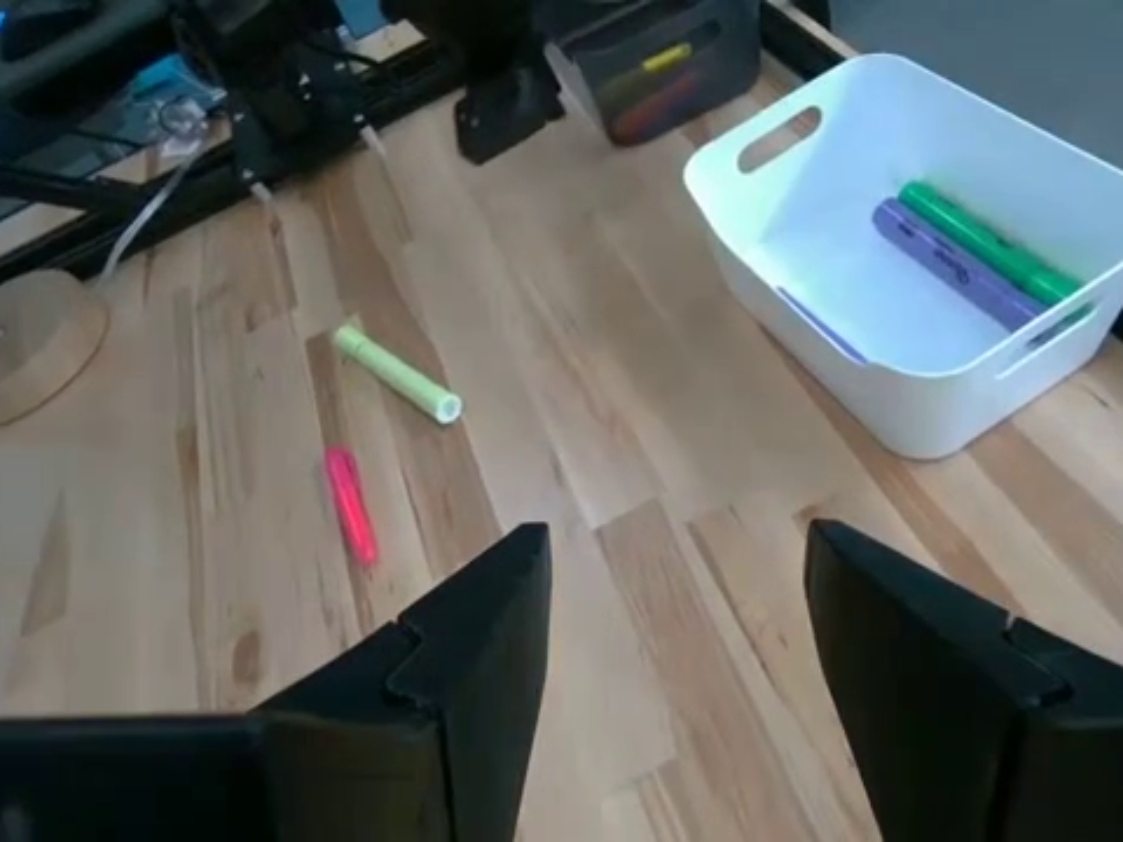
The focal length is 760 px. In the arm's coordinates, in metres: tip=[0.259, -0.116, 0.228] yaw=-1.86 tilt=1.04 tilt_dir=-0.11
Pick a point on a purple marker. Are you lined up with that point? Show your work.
Purple marker: pixel (967, 277)
Where the gripper would land, going straight down: (824, 828)
Gap right in the picture ≈ 0.117 m
Gap up in the picture ≈ 0.246 m
Picture right, in the arm's axes = (cos(yaw), sin(yaw)) = (cos(-1.86), sin(-1.86)) = (-0.285, -0.958)
Picture up, in the arm's axes = (-sin(yaw), cos(yaw)) = (0.958, -0.285)
Move = gap right × picture right + gap up × picture up = 0.117 × (-0.285, -0.958) + 0.246 × (0.958, -0.285) = (0.202, -0.182) m
Target = tip + move = (0.259, -0.116) + (0.202, -0.182) = (0.461, -0.298) m
Distance to move = √(0.202² + (-0.182)²) = 0.272 m
Lined up (within 0.02 m)? 0.272 ≥ 0.02, so no
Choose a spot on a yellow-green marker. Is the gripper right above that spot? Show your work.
Yellow-green marker: pixel (405, 382)
Where the gripper would land, going straight down: (824, 828)
Gap right in the picture ≈ -0.209 m
Gap up in the picture ≈ 0.252 m
Picture right, in the arm's axes = (cos(yaw), sin(yaw)) = (cos(-1.86), sin(-1.86)) = (-0.285, -0.958)
Picture up, in the arm's axes = (-sin(yaw), cos(yaw)) = (0.958, -0.285)
Move = gap right × picture right + gap up × picture up = -0.209 × (-0.285, -0.958) + 0.252 × (0.958, -0.285) = (0.301, 0.128) m
Target = tip + move = (0.259, -0.116) + (0.301, 0.128) = (0.560, 0.012) m
Distance to move = √(0.301² + 0.128²) = 0.327 m
Lined up (within 0.02 m)? 0.327 ≥ 0.02, so no
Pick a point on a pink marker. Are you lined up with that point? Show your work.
Pink marker: pixel (338, 459)
Where the gripper would land, going straight down: (824, 828)
Gap right in the picture ≈ -0.254 m
Gap up in the picture ≈ 0.209 m
Picture right, in the arm's axes = (cos(yaw), sin(yaw)) = (cos(-1.86), sin(-1.86)) = (-0.285, -0.958)
Picture up, in the arm's axes = (-sin(yaw), cos(yaw)) = (0.958, -0.285)
Move = gap right × picture right + gap up × picture up = -0.254 × (-0.285, -0.958) + 0.209 × (0.958, -0.285) = (0.273, 0.184) m
Target = tip + move = (0.259, -0.116) + (0.273, 0.184) = (0.532, 0.068) m
Distance to move = √(0.273² + 0.184²) = 0.329 m
Lined up (within 0.02 m)? 0.329 ≥ 0.02, so no
